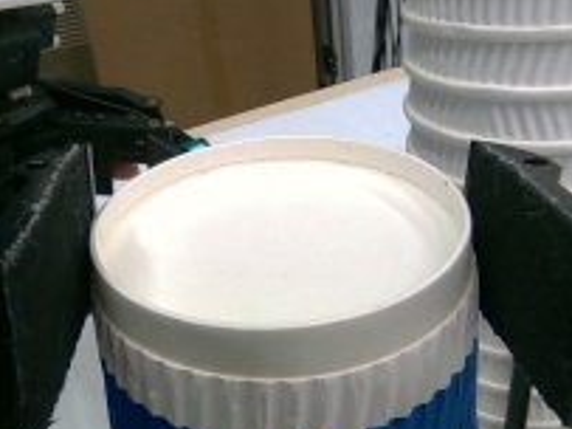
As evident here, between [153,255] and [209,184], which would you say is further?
[209,184]

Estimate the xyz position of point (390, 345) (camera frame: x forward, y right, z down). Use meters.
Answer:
(0.082, 0.014, 0.017)

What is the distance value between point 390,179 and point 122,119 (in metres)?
0.18

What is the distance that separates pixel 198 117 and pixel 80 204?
1.99 meters

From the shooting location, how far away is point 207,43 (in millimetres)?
1964

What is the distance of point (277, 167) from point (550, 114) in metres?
0.08

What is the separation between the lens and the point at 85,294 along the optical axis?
10.0 centimetres

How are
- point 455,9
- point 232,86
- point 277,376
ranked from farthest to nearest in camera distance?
point 232,86 > point 455,9 > point 277,376

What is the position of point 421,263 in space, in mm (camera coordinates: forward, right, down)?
(94, 20, 7)

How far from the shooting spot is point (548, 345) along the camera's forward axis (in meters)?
0.09

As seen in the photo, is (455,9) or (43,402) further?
(455,9)

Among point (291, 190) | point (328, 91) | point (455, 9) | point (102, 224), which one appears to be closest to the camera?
point (102, 224)

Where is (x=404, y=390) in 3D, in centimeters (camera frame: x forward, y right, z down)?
(8.5, 1.6, 2.4)

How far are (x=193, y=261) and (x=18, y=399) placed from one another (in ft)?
0.11

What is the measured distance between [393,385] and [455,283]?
18 millimetres

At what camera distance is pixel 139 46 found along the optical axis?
1.89 m

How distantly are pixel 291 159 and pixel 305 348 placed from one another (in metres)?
0.07

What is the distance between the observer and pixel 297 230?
104 millimetres

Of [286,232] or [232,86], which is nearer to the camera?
[286,232]

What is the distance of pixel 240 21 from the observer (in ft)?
6.48

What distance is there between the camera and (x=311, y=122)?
0.65m

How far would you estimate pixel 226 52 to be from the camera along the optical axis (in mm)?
1999

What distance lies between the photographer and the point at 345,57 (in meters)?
2.07
